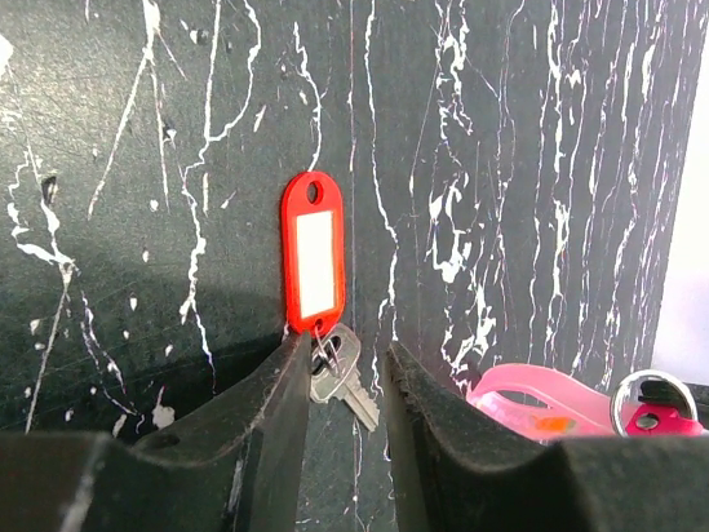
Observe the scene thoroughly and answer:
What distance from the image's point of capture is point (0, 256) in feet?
0.292

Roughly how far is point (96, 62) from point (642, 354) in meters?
0.660

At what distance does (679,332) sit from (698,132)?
0.838 ft

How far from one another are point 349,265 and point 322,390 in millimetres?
41

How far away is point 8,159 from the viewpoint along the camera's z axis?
0.289 feet

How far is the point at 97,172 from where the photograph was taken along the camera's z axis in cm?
10.0

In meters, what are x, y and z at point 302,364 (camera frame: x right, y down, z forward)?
(-0.013, 0.026, 0.131)

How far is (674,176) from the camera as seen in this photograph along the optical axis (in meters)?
0.563

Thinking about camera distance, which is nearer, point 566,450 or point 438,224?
point 566,450

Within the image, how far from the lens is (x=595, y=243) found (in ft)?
1.217

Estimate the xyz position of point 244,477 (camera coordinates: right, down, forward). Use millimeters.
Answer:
(-14, 28, 66)

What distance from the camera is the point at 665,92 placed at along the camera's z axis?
1.525 feet

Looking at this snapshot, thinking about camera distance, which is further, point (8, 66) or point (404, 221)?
point (404, 221)

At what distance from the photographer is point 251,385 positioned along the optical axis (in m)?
0.101

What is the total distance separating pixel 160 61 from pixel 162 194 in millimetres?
28

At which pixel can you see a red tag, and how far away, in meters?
[311, 252], 0.146 meters

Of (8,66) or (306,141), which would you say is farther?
(306,141)

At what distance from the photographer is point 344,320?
16.6 cm
